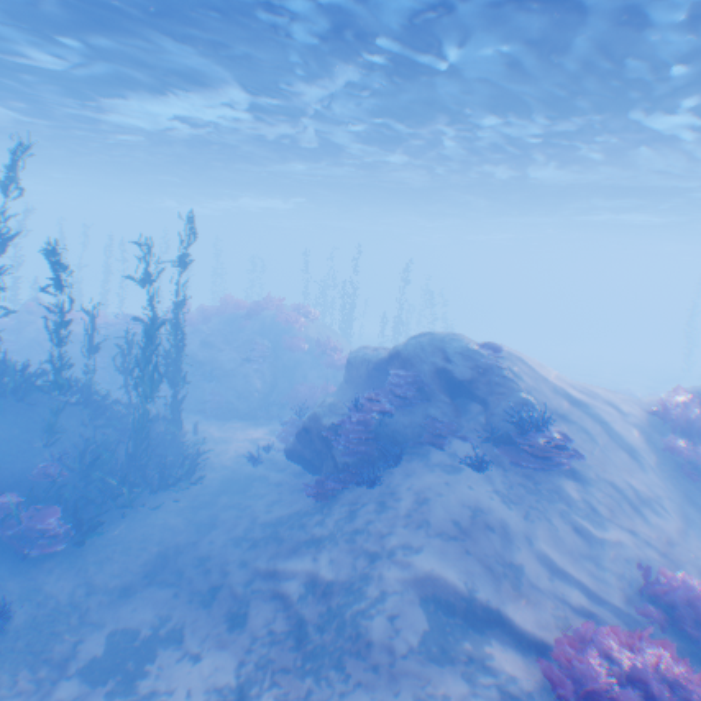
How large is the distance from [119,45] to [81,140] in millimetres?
16705

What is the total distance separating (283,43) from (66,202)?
66467 mm

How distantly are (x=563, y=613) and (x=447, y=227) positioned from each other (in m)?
55.4

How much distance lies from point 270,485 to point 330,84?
13.3m

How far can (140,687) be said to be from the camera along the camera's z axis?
8.87m

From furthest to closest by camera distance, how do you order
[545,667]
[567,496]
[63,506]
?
[63,506] > [567,496] > [545,667]

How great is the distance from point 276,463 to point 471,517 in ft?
23.4

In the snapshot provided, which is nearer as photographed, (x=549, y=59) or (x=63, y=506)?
(x=63, y=506)

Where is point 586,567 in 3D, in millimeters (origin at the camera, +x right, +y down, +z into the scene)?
(4215, 3798, 10196)

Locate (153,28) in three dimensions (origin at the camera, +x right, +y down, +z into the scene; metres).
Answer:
(-5.71, -9.33, 13.94)

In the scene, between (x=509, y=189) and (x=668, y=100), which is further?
(x=509, y=189)

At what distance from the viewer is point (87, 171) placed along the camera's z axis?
4051cm

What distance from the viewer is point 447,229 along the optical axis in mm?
62597

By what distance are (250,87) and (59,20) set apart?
21.4 ft

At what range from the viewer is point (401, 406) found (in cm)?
1329

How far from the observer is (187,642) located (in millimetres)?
9527

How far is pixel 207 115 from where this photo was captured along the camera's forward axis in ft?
73.2

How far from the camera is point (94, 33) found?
14.5 meters

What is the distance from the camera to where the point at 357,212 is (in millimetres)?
53546

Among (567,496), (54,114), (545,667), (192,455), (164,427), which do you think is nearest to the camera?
(545,667)

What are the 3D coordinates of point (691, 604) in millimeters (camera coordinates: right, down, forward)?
(5672, 4152, 9635)

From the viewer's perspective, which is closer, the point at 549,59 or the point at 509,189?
the point at 549,59

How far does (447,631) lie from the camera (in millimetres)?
8741
